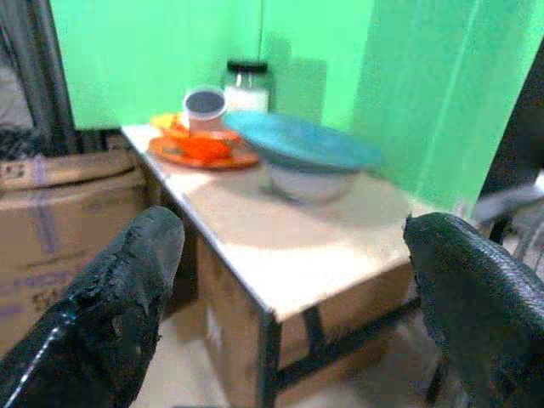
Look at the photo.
Is point (69, 160) less than 200 cm away from where the picture was taken? True or false?
True.
Where in the image can you see the white bowl?
(308, 180)
Where along the depth axis is point (116, 292), counting from the camera? Roughly is fine. Reply in plain English.
Roughly 6 cm from the viewpoint.
